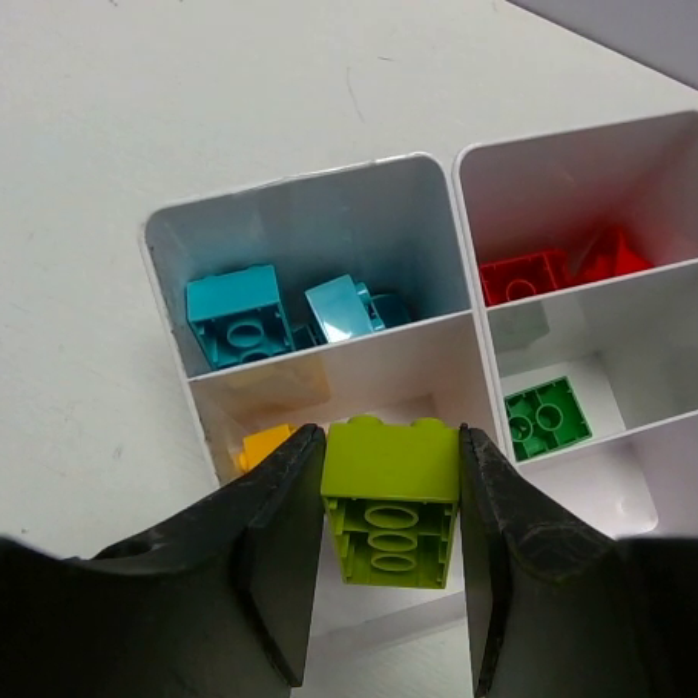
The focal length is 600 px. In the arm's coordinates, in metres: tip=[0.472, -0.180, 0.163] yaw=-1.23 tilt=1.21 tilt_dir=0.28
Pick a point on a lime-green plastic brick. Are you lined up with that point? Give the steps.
Lime-green plastic brick: pixel (390, 490)
Spot straight below the gripper: (393, 441)
Error right in the picture: about -0.001 m
Error up in the picture: about -0.012 m
Picture right, in the arm's axes = (cos(yaw), sin(yaw)) = (cos(-1.23), sin(-1.23)) = (0.334, -0.942)
Picture up, in the arm's axes = (-sin(yaw), cos(yaw)) = (0.942, 0.334)
Move = error right * picture right + error up * picture up = -0.001 * (0.334, -0.942) + (-0.012) * (0.942, 0.334) = (-0.012, -0.003) m
Goal = tip + move = (0.472, -0.180) + (-0.012, -0.003) = (0.460, -0.183) m
Distance to move = sqrt((-0.012)^2 + (-0.003)^2) = 0.012 m
Lined up (within 0.02 m)? 0.012 < 0.02, so yes
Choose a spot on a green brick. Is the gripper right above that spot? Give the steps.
Green brick: pixel (546, 422)
Spot straight below the gripper: (393, 441)
Error right in the picture: about 0.087 m
Error up in the picture: about 0.038 m
Picture right, in the arm's axes = (cos(yaw), sin(yaw)) = (cos(-1.23), sin(-1.23)) = (0.334, -0.942)
Picture up, in the arm's axes = (-sin(yaw), cos(yaw)) = (0.942, 0.334)
Move = error right * picture right + error up * picture up = 0.087 * (0.334, -0.942) + 0.038 * (0.942, 0.334) = (0.065, -0.069) m
Goal = tip + move = (0.472, -0.180) + (0.065, -0.069) = (0.537, -0.249) m
Distance to move = sqrt(0.065^2 + (-0.069)^2) = 0.095 m
Lined up (within 0.02 m)? 0.095 >= 0.02, so no
